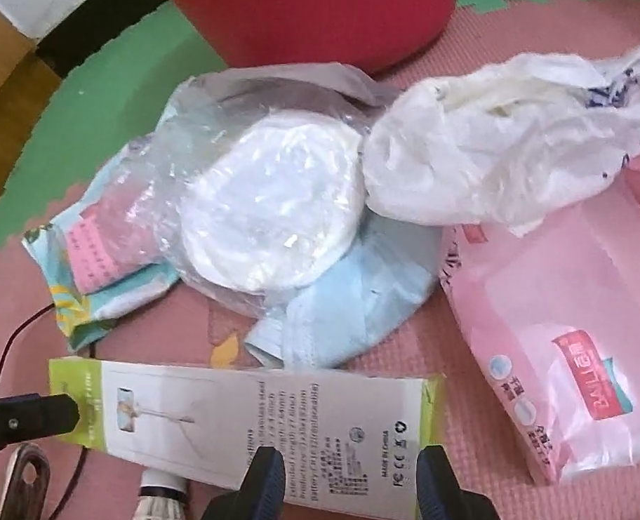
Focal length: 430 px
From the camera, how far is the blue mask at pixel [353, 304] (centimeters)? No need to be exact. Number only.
20
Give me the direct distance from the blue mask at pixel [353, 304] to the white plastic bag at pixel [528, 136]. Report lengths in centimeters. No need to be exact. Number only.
11
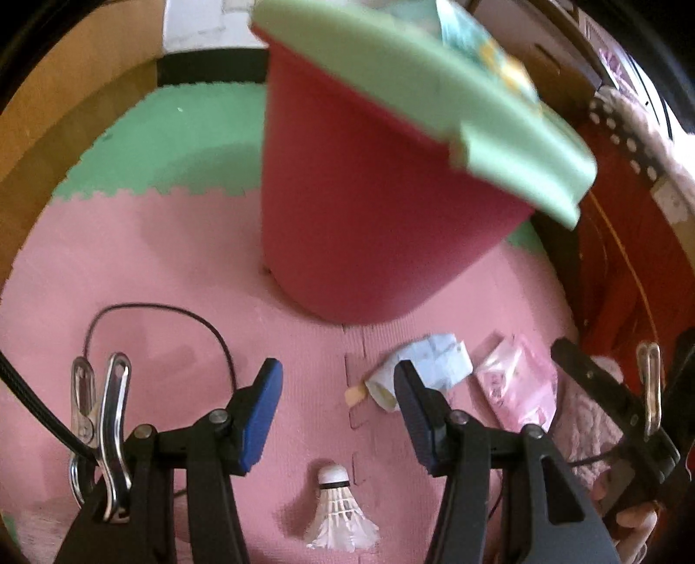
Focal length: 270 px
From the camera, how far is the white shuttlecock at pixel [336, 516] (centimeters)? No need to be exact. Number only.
16
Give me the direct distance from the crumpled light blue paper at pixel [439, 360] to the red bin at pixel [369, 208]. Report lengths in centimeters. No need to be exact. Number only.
20
